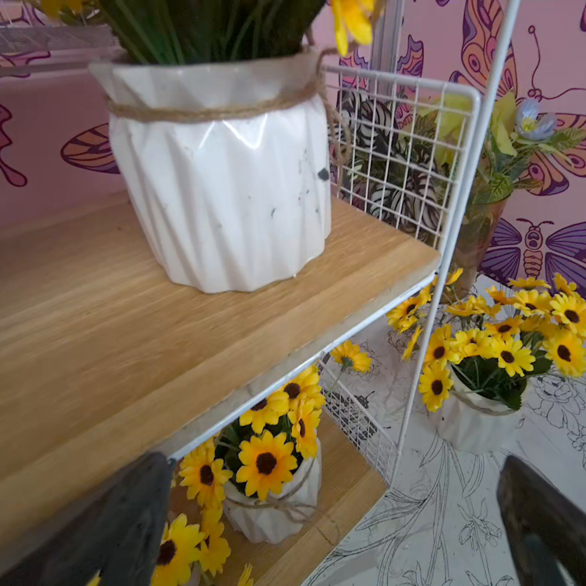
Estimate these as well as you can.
Q1. Forward distance along the gripper's axis, fingertips to the white ribbed sunflower pot at pixel (228, 184)?
A1. Roughly 2.2 inches

Q2. Looking at the wrist camera feed, what's the up/down separation between the white ribbed sunflower pot at pixel (228, 184) and the gripper's pointing line?
A2. Up: 2.6 inches

Q3. Is the tool tip left of the white ribbed sunflower pot at pixel (228, 184)?
A3. Nope

